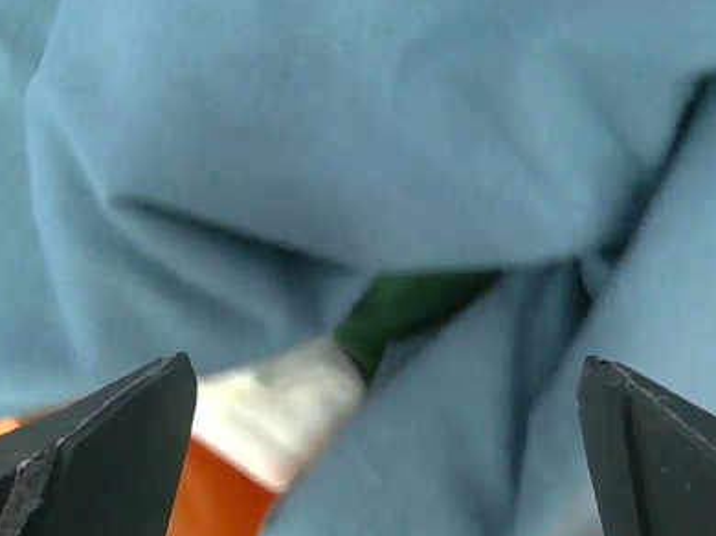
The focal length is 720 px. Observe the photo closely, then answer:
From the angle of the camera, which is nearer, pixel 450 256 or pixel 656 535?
pixel 656 535

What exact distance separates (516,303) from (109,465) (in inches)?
4.47

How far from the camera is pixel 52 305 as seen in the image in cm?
16.8

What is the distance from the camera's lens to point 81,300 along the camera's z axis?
0.158 meters

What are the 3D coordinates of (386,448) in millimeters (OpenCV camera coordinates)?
(7, 46, 183)

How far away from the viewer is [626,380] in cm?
12.1

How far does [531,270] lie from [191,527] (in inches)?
4.71

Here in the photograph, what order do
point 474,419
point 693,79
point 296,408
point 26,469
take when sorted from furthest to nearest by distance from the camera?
point 296,408 → point 474,419 → point 693,79 → point 26,469

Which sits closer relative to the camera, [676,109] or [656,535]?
[656,535]

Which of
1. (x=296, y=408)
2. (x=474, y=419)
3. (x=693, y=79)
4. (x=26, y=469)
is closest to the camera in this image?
(x=26, y=469)

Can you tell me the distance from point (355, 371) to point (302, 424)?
0.022 m

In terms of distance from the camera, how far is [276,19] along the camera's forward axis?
15.4 cm

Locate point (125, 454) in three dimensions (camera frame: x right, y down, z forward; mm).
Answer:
(-36, 29, 112)

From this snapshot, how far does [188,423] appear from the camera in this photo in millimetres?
144

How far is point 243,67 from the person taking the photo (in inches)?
6.02

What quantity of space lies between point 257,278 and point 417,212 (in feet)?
0.126

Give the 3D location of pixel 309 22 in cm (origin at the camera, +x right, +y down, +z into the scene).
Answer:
(-1.0, -5.2, 15.4)

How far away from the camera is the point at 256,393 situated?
204 millimetres

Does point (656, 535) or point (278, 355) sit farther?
point (278, 355)

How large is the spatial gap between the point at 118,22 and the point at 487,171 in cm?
8.6

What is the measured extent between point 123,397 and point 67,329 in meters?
0.055

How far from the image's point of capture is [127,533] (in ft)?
0.371

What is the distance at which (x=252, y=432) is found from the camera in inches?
8.11
